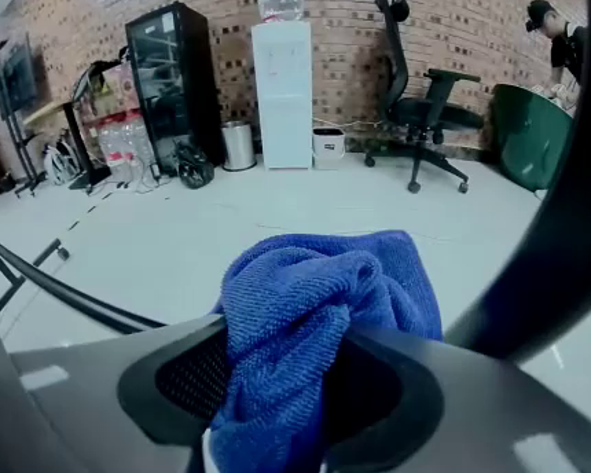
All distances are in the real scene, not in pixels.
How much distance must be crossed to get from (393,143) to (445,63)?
2.179 ft

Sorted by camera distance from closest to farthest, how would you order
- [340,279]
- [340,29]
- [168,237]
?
[340,279] → [168,237] → [340,29]

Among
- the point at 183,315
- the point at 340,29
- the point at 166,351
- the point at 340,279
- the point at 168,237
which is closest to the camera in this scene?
the point at 166,351

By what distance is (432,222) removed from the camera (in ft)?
2.461

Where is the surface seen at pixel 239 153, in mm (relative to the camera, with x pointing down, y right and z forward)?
(-483, -323, 1114)

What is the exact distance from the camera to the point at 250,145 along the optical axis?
1132mm

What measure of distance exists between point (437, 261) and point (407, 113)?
26.50 inches

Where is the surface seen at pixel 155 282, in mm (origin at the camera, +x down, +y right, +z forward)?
(149, -425, 555)

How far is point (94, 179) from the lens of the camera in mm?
1174

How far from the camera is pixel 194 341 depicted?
67 mm

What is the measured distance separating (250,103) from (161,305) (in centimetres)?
127.2

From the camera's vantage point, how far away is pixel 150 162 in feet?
3.423

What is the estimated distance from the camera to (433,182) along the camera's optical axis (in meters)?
1.004

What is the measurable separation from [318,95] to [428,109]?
0.680 m

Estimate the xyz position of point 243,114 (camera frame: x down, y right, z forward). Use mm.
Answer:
(-818, -344, 1225)

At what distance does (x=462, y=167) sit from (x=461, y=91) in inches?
20.96

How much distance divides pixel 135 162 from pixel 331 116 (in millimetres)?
1280

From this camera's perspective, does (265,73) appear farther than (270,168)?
No

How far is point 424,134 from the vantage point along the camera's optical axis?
0.944m

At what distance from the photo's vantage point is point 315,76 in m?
1.044

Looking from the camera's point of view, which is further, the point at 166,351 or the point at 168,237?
the point at 168,237

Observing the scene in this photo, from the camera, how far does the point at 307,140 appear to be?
101.2 cm
